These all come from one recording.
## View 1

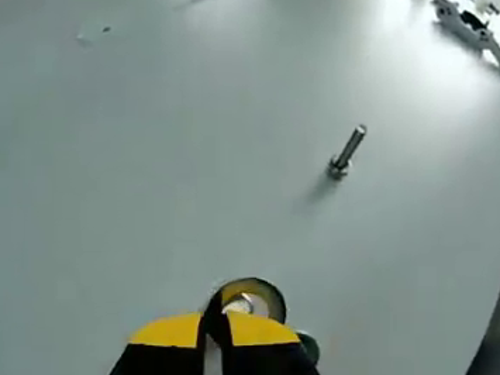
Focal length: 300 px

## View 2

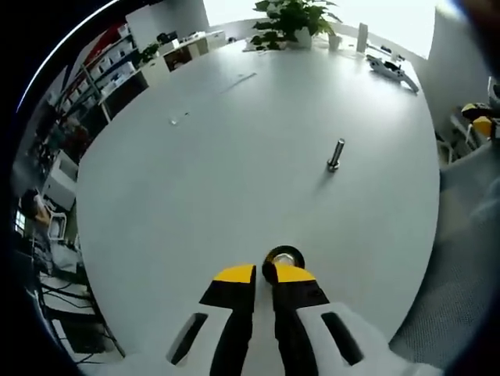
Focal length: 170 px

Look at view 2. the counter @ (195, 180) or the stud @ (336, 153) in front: stud
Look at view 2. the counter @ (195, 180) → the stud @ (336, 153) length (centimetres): 21.5
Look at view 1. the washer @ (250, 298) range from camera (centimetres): 12.4
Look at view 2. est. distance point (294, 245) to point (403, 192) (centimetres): 20.4
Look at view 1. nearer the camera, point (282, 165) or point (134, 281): point (134, 281)
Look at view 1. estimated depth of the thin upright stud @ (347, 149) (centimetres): 23.1
